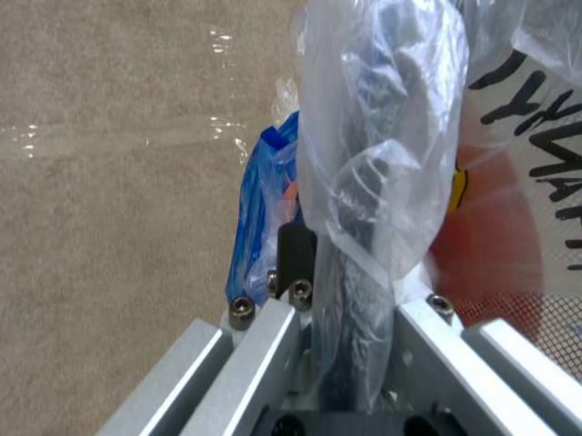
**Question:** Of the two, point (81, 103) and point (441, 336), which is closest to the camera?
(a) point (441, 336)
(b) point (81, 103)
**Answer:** a

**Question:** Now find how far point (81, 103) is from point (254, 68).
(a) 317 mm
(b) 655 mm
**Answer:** a

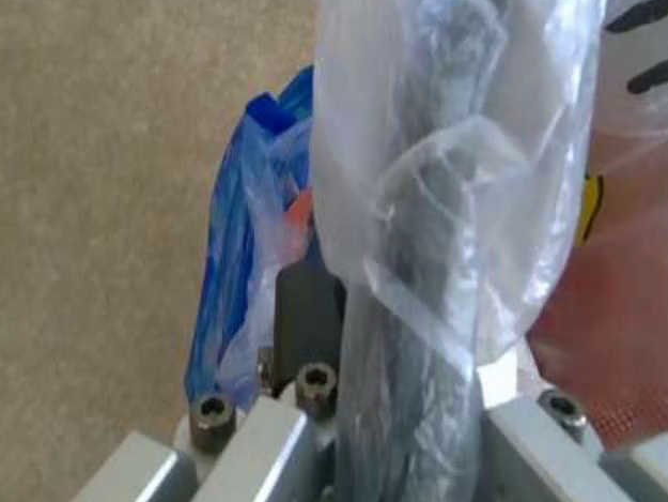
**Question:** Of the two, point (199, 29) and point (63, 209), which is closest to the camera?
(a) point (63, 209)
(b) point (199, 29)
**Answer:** a

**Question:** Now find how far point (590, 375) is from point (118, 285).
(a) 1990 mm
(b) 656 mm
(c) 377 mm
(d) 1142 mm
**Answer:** c

